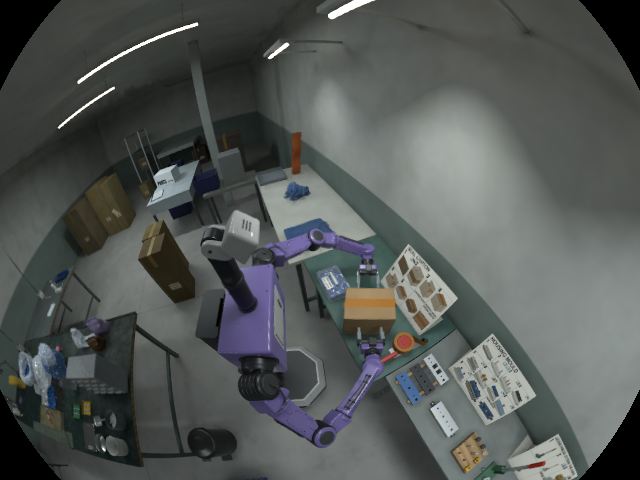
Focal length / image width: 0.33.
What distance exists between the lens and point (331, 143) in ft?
6.050

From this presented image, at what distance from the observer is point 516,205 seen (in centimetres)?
53.1

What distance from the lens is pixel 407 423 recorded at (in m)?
1.139

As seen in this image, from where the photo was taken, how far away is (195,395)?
1.333 m

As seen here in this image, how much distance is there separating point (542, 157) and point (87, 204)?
622.0cm

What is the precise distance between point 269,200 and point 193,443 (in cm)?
222.2

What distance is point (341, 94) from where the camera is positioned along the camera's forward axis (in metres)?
1.367

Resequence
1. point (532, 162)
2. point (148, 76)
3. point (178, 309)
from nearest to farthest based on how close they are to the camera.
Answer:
point (532, 162) → point (178, 309) → point (148, 76)

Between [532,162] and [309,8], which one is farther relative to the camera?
[309,8]

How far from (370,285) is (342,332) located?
35.5cm

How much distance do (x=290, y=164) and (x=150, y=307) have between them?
10.532ft

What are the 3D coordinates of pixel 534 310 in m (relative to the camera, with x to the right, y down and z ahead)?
(0.850, 0.279, 0.501)

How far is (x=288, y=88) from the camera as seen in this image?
7.940 feet

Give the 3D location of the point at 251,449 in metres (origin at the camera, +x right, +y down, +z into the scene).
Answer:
(-0.538, 1.647, 1.028)

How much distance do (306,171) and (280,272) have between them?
4.129 feet

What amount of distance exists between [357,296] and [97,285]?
14.235 ft

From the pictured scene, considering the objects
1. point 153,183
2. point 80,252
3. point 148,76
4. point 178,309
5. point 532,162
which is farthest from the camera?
point 153,183

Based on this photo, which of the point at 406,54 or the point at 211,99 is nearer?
the point at 406,54

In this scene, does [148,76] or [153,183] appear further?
[153,183]

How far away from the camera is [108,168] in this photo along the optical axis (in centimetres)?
451.0

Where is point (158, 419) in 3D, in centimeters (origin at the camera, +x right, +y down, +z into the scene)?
(-152.1, 169.0, 106.1)

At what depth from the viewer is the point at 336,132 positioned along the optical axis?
66.03 inches

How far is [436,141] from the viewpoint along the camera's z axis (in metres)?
0.802
